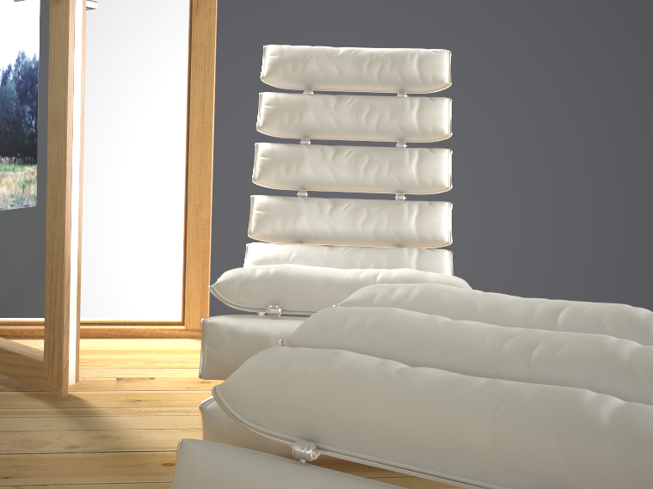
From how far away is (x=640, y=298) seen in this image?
9.36ft

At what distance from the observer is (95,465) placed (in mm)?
1573

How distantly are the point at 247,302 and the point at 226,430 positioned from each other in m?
0.26

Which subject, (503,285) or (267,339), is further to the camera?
(503,285)

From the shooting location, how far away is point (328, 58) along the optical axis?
2.22 metres

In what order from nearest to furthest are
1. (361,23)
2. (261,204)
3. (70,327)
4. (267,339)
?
(267,339) < (70,327) < (261,204) < (361,23)

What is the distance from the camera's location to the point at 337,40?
2599 mm

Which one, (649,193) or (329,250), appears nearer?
(329,250)

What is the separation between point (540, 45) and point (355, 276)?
1.51 m

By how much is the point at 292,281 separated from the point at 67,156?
0.69 meters

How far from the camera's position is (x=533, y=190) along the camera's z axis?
2.75 m

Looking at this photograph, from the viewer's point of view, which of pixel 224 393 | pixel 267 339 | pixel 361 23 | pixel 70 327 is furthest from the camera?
pixel 361 23

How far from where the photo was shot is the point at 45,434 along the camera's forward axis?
68.1 inches

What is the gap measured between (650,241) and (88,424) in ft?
6.83

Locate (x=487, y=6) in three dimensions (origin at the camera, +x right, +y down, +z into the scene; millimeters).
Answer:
(572, -846, 2650)

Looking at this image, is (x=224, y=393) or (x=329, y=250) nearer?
(x=224, y=393)

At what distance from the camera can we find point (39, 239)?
6.50 ft

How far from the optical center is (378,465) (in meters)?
0.86

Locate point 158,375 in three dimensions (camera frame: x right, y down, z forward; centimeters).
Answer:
(-47, 37, 219)

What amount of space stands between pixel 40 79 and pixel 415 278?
3.60 feet

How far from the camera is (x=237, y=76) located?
2572mm

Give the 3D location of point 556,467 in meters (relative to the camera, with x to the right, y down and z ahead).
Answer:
(0.23, 0.22, 0.77)

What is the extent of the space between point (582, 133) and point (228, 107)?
1283mm
